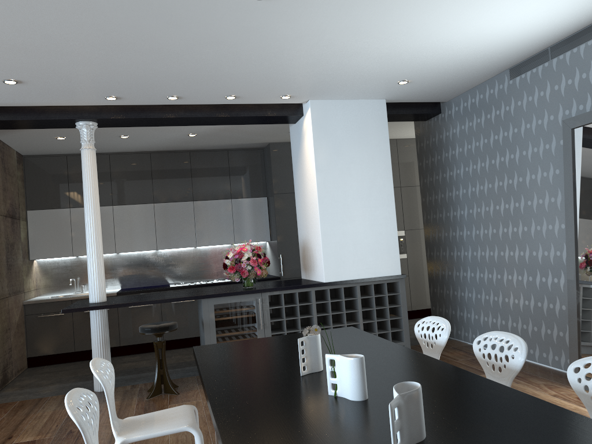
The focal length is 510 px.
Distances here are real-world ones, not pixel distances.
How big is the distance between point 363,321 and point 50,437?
3327 millimetres

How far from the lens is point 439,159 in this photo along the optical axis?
6644mm

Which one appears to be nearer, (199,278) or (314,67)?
(314,67)

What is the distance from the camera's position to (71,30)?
3.57 m

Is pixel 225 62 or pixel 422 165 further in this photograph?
pixel 422 165

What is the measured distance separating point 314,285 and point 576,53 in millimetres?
3318

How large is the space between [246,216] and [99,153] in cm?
243

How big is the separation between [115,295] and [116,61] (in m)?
4.01

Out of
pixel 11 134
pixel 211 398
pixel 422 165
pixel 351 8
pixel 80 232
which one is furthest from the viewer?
pixel 80 232

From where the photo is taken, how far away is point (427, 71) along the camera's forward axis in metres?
5.12

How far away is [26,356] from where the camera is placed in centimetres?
694

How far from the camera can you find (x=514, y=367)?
8.33ft

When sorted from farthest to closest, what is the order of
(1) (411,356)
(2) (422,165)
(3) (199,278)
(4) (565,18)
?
(3) (199,278)
(2) (422,165)
(4) (565,18)
(1) (411,356)

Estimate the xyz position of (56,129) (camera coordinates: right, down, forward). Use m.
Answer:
(-2.89, -1.11, 6.19)

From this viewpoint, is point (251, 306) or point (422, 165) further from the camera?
point (422, 165)

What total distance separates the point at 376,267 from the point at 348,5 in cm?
313

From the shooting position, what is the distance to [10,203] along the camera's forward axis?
263 inches

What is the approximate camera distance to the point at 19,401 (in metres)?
5.29

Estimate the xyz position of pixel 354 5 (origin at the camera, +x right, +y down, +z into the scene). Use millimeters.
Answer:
(400, -1492, 3532)

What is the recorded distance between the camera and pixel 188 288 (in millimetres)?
7514

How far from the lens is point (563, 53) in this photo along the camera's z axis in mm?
4529

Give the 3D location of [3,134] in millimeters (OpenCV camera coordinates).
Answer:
(-3561, -1058, 6235)

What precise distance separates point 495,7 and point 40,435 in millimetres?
4877
